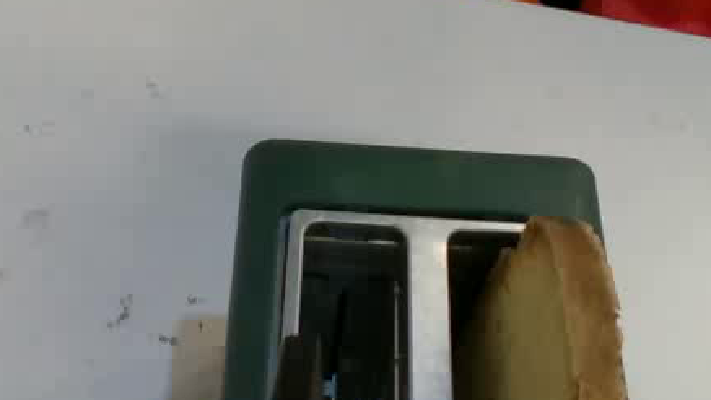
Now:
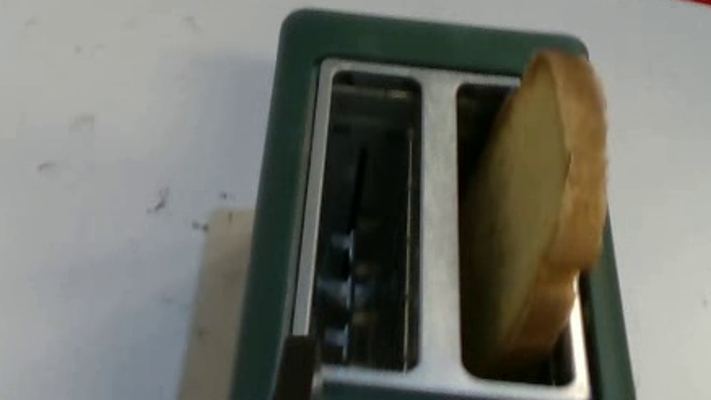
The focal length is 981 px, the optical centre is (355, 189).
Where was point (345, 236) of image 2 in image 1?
[327, 381]
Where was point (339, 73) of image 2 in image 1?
[311, 226]
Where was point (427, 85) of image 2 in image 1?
[413, 236]
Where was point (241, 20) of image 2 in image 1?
[206, 83]
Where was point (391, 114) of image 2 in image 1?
[372, 261]
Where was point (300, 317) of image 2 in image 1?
out of view
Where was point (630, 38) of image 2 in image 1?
[631, 82]
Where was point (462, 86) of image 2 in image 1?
[453, 234]
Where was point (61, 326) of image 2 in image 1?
out of view
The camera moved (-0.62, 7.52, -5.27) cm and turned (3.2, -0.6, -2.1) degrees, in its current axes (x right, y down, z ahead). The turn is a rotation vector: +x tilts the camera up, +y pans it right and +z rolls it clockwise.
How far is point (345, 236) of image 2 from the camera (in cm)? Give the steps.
Match in image 1: (327, 381)
Lens distortion: small
Without the rotation = (327, 381) rotated by (-3.2, 0.6, 2.1) degrees = (329, 438)
Shift in y = 438 − 236 = 202 px
Pixels from centre = 438 − 189 = 249 px
Depth = (focal length × move down − pixels from centre × move ahead) / shift = (981 × 7.52 − 249 × (-5.27)) / 202 = (7377.12 − (-1312.23)) / 202 = 8689.35 / 202 = 43.0 cm
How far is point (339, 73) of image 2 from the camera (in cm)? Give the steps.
Match in image 1: (311, 226)
Lens distortion: small
Without the rotation = (311, 226) rotated by (-3.2, 0.6, 2.1) degrees = (319, 280)
Shift in y = 280 − 73 = 207 px
Pixels from centre = 280 − 189 = 91 px
Depth = (focal length × move down − pixels from centre × move ahead) / shift = (981 × 7.52 − 91 × (-5.27)) / 207 = (7377.12 − (-479.57)) / 207 = 7856.69 / 207 = 38.0 cm
